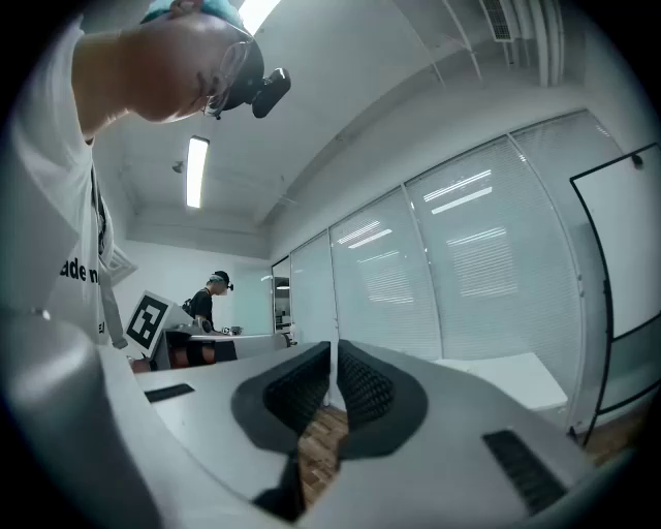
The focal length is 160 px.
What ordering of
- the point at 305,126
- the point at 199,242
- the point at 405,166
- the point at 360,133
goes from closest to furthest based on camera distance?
the point at 405,166 → the point at 305,126 → the point at 360,133 → the point at 199,242

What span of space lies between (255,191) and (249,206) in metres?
0.51

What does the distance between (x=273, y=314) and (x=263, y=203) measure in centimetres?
241.3

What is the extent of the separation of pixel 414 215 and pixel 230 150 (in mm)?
2541

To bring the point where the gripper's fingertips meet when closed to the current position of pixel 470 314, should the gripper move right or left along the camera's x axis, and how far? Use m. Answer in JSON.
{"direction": "right", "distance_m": 1.010}

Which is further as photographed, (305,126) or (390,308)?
(305,126)

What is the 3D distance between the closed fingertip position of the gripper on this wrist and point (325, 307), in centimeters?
195.2

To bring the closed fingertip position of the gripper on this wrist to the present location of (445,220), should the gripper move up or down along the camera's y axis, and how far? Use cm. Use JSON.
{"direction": "up", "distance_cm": 40.7}

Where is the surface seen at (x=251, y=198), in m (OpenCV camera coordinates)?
(-1.663, -1.339, 2.887)

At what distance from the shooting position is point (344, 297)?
1784mm

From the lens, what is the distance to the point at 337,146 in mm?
2111

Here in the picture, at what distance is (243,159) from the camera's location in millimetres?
1920

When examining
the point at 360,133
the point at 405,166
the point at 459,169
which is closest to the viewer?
the point at 459,169

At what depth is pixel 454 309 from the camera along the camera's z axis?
0.97 metres

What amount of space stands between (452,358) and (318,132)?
2811 mm

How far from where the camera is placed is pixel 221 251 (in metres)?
2.99

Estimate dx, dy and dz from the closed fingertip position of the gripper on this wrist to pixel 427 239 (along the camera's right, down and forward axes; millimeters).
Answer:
(817, -260, 1095)

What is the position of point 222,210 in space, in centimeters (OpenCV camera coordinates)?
(-246.9, -120.5, 300.5)

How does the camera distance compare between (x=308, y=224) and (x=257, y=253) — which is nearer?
(x=308, y=224)

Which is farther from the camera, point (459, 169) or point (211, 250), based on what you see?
point (211, 250)

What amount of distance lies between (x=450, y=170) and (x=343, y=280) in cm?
157.3

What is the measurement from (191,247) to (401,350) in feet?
13.12

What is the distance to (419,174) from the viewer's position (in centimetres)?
125.7

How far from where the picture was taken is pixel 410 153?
1.33m

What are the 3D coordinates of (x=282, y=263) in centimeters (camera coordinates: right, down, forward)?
(-107.0, 1.0, 328.7)

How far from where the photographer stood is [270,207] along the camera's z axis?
302.5cm

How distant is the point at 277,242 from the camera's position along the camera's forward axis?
3.40 m
